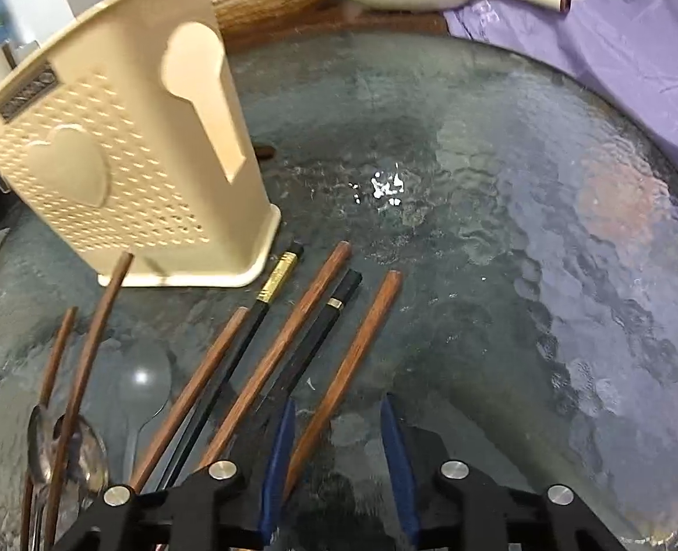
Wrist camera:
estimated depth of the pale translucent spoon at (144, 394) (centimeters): 17
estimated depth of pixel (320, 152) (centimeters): 28
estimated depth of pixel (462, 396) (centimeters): 15
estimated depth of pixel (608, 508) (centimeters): 10
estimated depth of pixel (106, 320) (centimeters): 16
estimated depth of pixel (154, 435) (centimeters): 16
